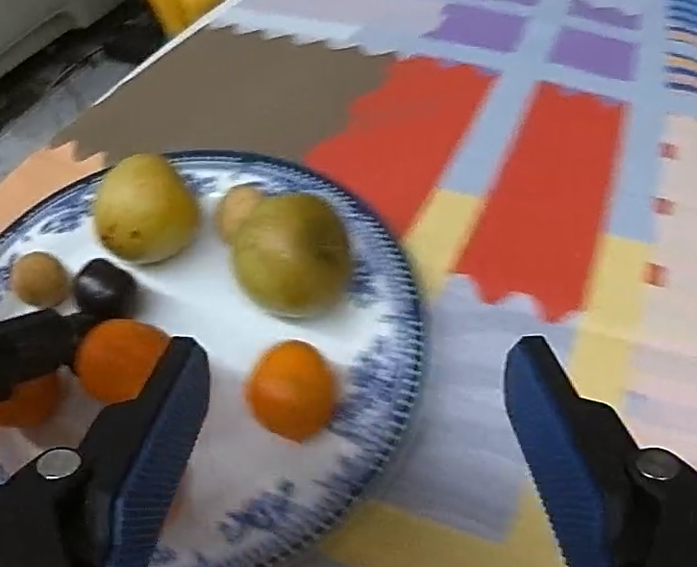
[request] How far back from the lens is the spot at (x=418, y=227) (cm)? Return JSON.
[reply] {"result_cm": 27.6}
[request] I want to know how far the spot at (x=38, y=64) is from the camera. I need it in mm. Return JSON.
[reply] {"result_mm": 1875}
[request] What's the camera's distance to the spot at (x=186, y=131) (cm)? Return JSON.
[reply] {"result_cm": 33.9}
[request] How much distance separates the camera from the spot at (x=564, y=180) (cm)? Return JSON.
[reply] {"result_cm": 29.1}
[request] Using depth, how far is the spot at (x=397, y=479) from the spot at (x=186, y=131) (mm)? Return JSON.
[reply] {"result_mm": 240}
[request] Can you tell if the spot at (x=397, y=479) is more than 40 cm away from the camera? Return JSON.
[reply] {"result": false}
